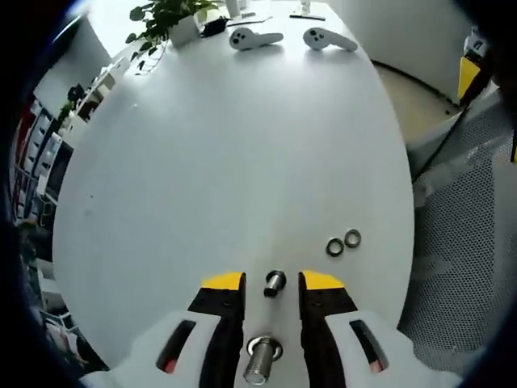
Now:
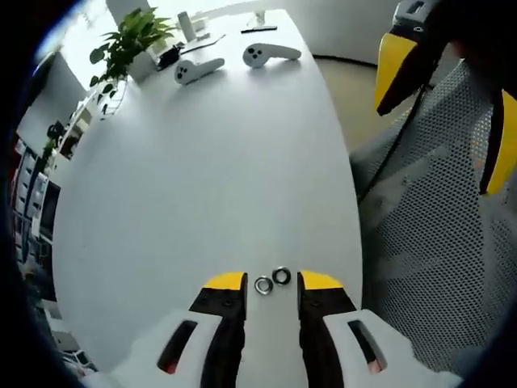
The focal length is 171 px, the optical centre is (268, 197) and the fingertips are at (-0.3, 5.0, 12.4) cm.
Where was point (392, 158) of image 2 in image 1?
[441, 152]
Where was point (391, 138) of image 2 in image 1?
[443, 134]
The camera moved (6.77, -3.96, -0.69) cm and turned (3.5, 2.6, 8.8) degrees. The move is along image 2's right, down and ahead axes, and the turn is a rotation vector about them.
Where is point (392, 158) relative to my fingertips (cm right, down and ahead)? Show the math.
Same point in image 1: (441, 152)
Lens distortion: too large to triangulate
Depth ≈ 14.4 cm
Right of the camera ≈ 13.1 cm
Down from the camera ≈ -4.0 cm
Offset = (right, down, depth) - fingertips = (13.1, -4.0, 14.4) - (-0.3, 5.0, 12.4) = (13.4, -9.0, 2.0) cm
Between the fingers? no
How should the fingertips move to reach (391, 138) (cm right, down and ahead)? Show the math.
Same point in image 1: (443, 134)
Lens distortion: too large to triangulate
Depth ≈ 13.8 cm
Right of the camera ≈ 12.8 cm
Down from the camera ≈ -6.1 cm
Offset = (right, down, depth) - fingertips = (12.8, -6.1, 13.8) - (-0.3, 5.0, 12.4) = (13.1, -11.1, 1.4) cm
Between the fingers? no
